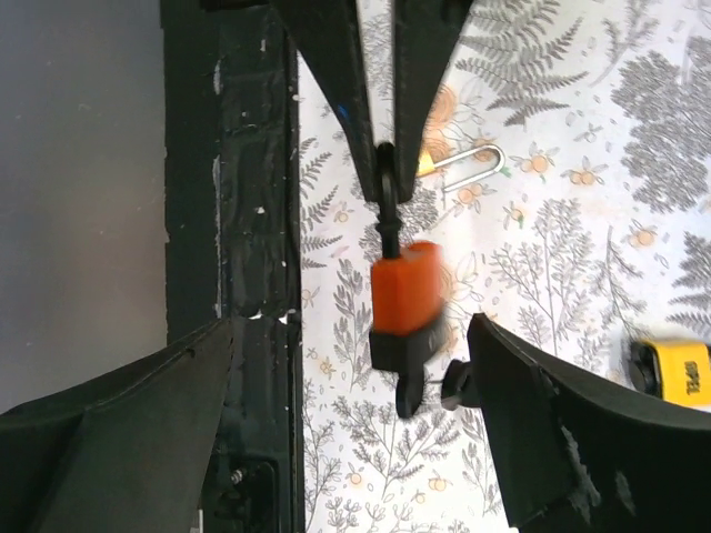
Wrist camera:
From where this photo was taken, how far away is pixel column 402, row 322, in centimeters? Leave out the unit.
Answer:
15.7
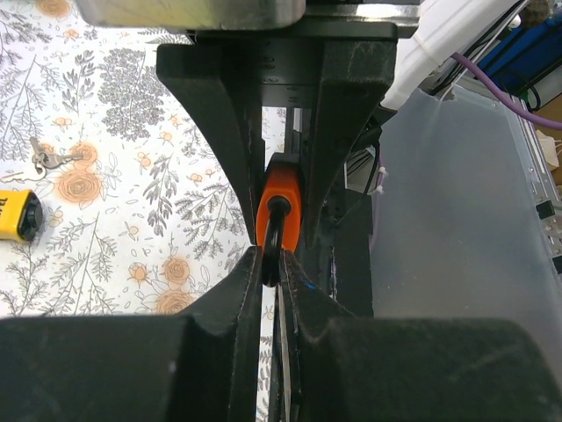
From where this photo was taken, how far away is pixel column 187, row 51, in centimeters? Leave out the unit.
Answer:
10.4
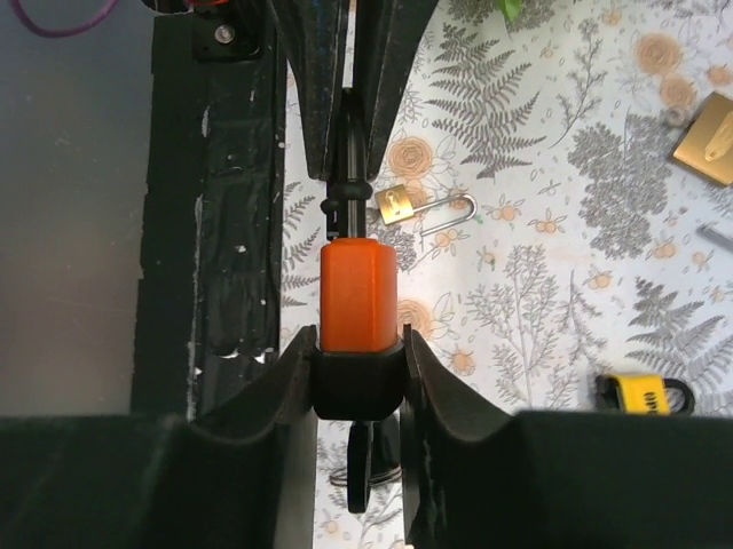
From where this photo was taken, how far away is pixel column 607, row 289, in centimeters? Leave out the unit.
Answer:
36.5
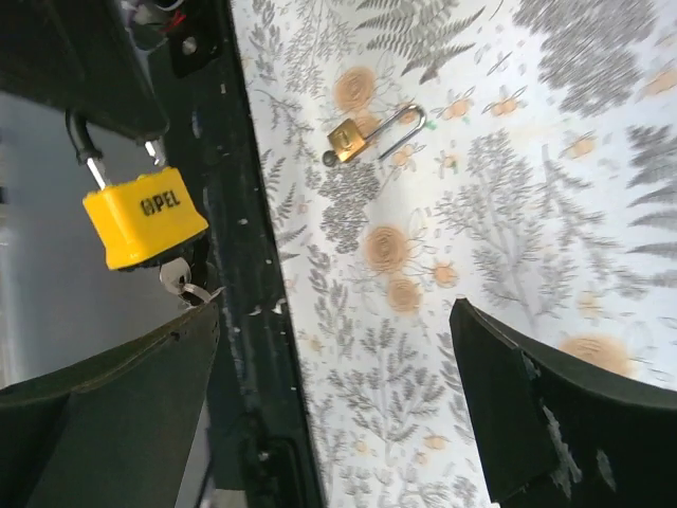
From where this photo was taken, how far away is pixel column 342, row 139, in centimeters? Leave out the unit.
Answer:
36.1
